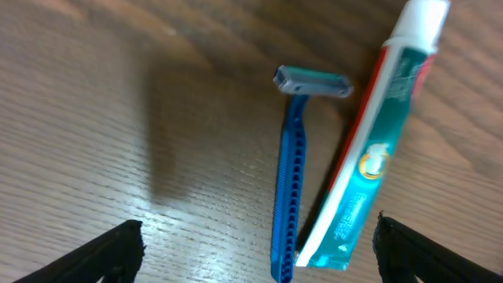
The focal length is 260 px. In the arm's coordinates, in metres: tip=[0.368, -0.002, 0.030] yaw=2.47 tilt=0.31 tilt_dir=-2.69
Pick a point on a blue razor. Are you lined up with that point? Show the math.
Blue razor: at (290, 189)
Spot straight below the gripper: (240, 191)
Gap right in the image ≈ 0.025 m
Gap up in the image ≈ 0.004 m
Image right, in the arm's axes = (cos(yaw), sin(yaw)) = (cos(2.47), sin(2.47)) = (-0.783, 0.622)
Image up, in the arm's axes = (-sin(yaw), cos(yaw)) = (-0.622, -0.783)
Move = gap right * image right + gap up * image up = 0.025 * (-0.783, 0.622) + 0.004 * (-0.622, -0.783) = (-0.022, 0.012) m
Target = tip + move = (0.368, -0.002) + (-0.022, 0.012) = (0.346, 0.010) m
Distance to move = sqrt((-0.022)^2 + 0.012^2) = 0.025 m
Lined up (within 0.02 m)? 0.025 >= 0.02, so no
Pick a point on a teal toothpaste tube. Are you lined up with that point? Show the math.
Teal toothpaste tube: at (369, 157)
Spot straight below the gripper: (240, 191)
Gap right in the image ≈ 0.060 m
Gap up in the image ≈ 0.022 m
Image right, in the arm's axes = (cos(yaw), sin(yaw)) = (cos(2.47), sin(2.47)) = (-0.783, 0.622)
Image up, in the arm's axes = (-sin(yaw), cos(yaw)) = (-0.622, -0.783)
Move = gap right * image right + gap up * image up = 0.060 * (-0.783, 0.622) + 0.022 * (-0.622, -0.783) = (-0.061, 0.020) m
Target = tip + move = (0.368, -0.002) + (-0.061, 0.020) = (0.307, 0.018) m
Distance to move = sqrt((-0.061)^2 + 0.020^2) = 0.064 m
Lined up (within 0.02 m)? 0.064 >= 0.02, so no
